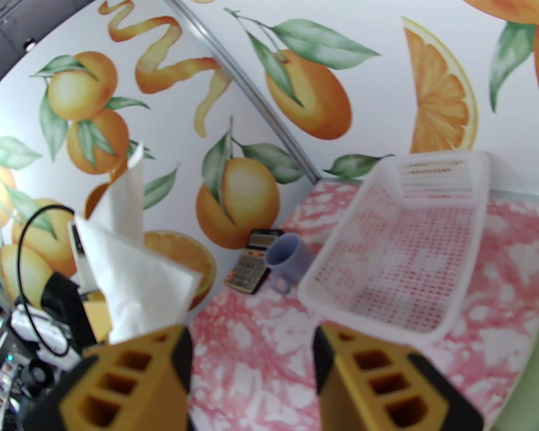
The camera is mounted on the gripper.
Q1. Is the white perforated plastic basket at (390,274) positioned less than 20 centimetres from the arm's fingertips?
A1. No

